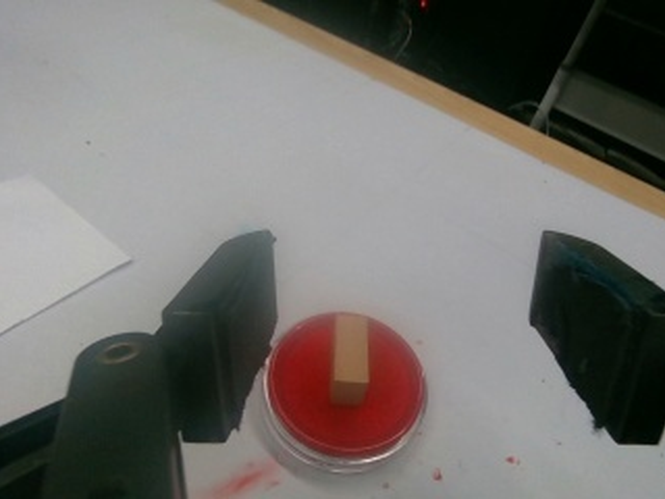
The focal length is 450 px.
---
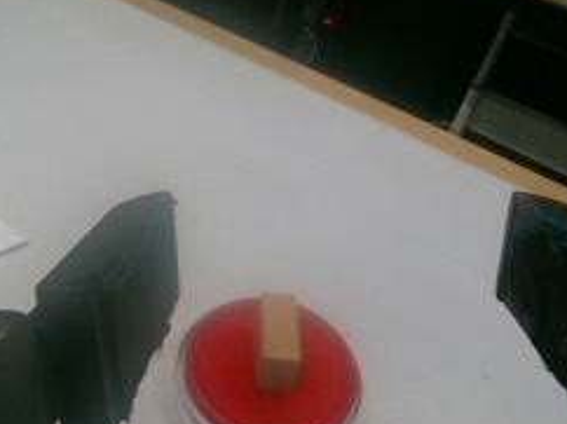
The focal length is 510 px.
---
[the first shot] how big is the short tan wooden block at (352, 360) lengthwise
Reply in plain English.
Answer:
The object referred to as the short tan wooden block at (352, 360) is roughly 0.040 m long.
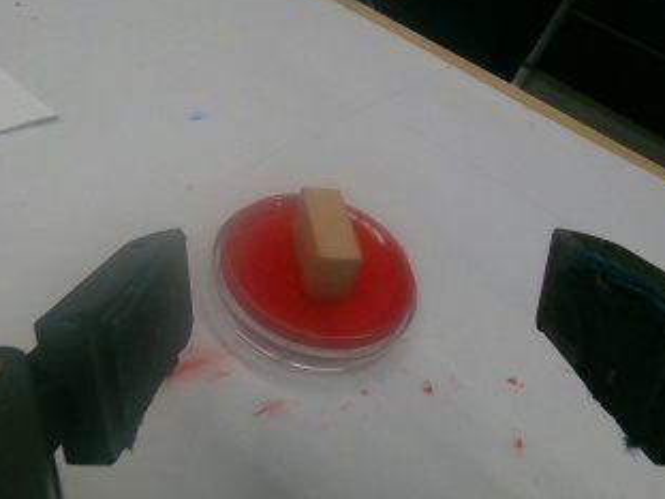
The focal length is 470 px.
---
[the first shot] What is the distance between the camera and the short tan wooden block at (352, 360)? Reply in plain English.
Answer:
In camera coordinates, the short tan wooden block at (352, 360) has a depth of 0.197 m.
